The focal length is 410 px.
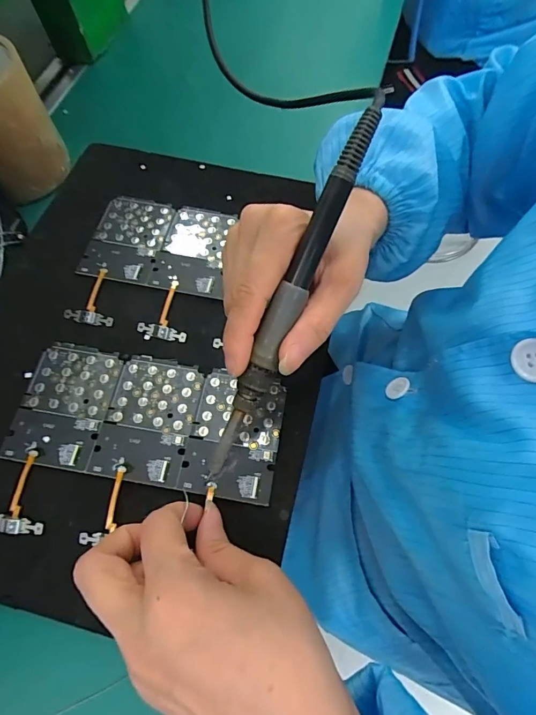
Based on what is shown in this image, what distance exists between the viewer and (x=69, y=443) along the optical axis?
0.822 feet

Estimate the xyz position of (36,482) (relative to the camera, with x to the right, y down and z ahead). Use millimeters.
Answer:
(-137, 74, 241)

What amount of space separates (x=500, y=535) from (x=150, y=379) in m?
0.209

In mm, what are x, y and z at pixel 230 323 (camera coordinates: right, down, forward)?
(-19, -17, 206)

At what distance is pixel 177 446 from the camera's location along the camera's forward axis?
252mm

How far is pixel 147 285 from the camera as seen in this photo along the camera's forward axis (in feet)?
0.986

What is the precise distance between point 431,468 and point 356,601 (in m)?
0.176

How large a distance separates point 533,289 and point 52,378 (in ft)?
0.935

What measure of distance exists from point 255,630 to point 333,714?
1.58 inches

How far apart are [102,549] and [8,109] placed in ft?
0.999

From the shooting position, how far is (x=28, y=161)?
0.325 metres

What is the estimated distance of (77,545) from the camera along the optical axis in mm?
231

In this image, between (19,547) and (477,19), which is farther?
(477,19)

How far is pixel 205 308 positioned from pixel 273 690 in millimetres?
219

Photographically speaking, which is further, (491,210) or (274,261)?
(491,210)

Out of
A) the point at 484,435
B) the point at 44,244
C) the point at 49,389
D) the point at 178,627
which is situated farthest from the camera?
the point at 44,244

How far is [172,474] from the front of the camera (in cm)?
24.5

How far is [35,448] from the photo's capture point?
249mm

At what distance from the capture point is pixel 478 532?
17.8cm

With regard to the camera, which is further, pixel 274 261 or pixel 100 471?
pixel 100 471

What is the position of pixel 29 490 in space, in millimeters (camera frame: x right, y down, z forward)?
(-140, 78, 240)

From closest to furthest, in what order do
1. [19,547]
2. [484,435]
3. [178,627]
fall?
[178,627]
[484,435]
[19,547]

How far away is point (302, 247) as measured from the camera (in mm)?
205
